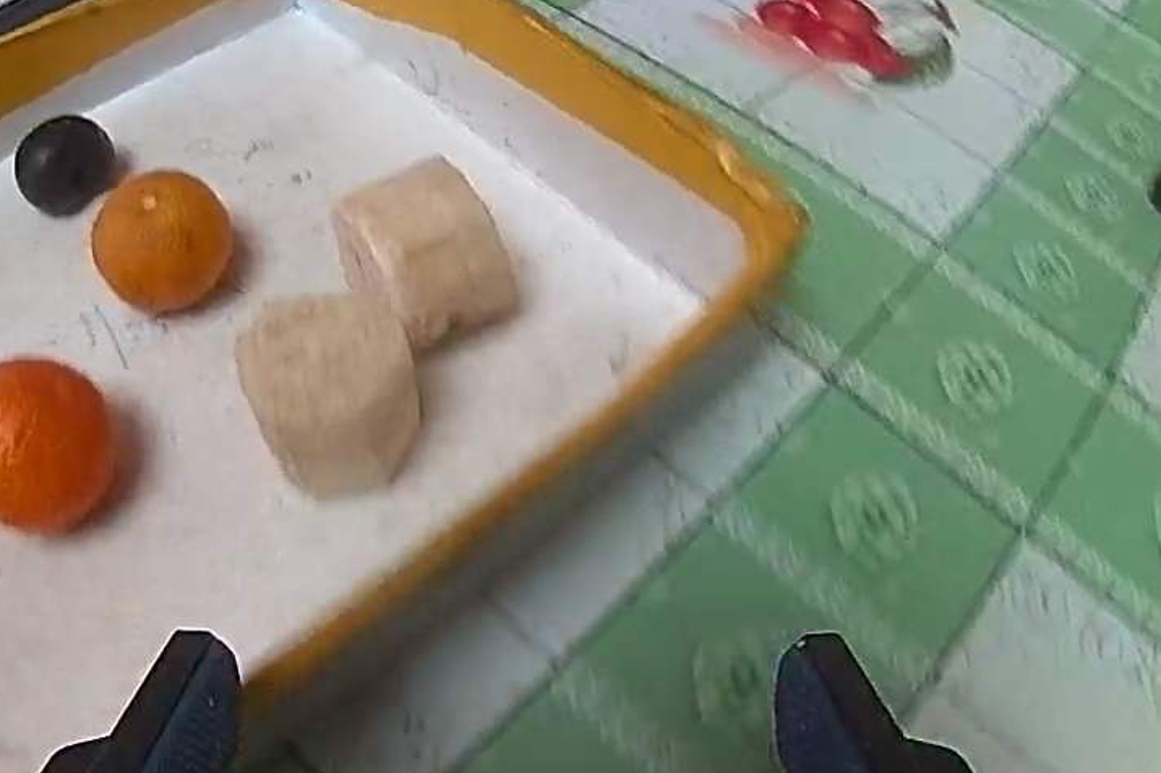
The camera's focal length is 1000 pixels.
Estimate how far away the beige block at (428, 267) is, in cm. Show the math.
True size ≈ 3.5 cm
Edge pixels: (388, 178), (457, 331)
Size in the image = √((457 - 388)² + (331 - 178)²) = 168 px
Depth = focal length × true size / size in the image = 1000 × 3.5 / 168 = 20.8 cm
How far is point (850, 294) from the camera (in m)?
0.234
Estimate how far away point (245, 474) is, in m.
0.197
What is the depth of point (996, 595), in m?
0.189
